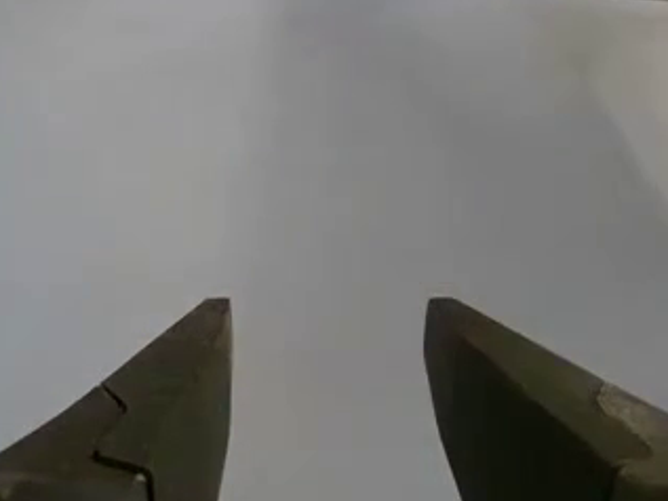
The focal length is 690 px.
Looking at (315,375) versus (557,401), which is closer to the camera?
(557,401)

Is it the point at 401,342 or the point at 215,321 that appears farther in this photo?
the point at 401,342

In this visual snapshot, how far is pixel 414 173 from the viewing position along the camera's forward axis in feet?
1.20

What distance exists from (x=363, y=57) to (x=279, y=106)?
0.08 meters

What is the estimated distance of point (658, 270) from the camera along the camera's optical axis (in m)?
0.34

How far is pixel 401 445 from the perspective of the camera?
255mm

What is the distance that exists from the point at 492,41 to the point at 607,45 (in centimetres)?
8.5

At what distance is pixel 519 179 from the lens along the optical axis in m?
0.37

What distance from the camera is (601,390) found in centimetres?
7.9

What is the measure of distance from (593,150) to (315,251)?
0.19 m

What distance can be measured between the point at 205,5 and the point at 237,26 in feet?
0.12

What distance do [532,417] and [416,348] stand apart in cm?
20.9

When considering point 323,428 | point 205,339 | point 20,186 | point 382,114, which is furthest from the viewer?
point 382,114

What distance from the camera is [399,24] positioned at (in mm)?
485

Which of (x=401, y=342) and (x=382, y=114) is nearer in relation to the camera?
(x=401, y=342)

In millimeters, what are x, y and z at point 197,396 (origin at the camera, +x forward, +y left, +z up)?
(74, 15, -16)

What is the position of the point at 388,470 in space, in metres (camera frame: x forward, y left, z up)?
(0.247, -0.019, -0.077)

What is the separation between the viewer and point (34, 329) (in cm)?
26.7

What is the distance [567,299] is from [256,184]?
157 mm

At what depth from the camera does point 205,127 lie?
374 millimetres

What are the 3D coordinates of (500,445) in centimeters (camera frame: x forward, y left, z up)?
(8.6, -2.0, -2.4)

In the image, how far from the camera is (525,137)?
40.3cm

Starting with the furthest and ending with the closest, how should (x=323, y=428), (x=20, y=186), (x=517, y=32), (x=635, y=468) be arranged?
(x=517, y=32), (x=20, y=186), (x=323, y=428), (x=635, y=468)
